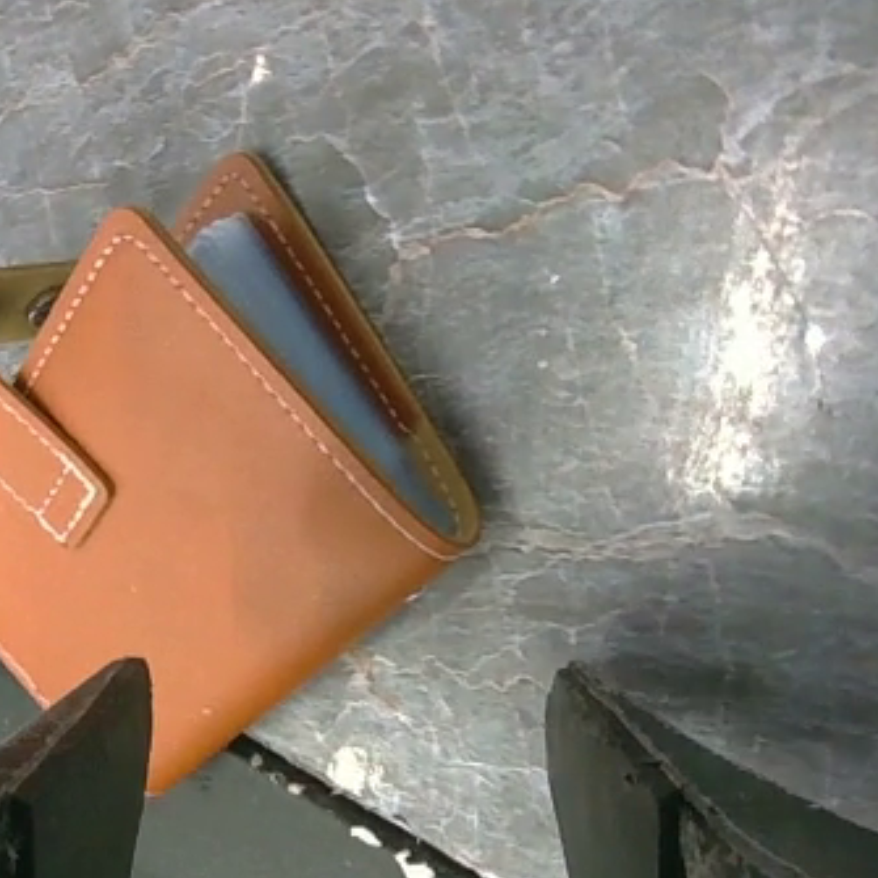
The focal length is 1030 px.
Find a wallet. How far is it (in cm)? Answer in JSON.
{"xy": [210, 486], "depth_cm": 16.5}
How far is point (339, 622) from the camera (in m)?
0.17
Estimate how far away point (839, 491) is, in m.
0.13
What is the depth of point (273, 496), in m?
0.16
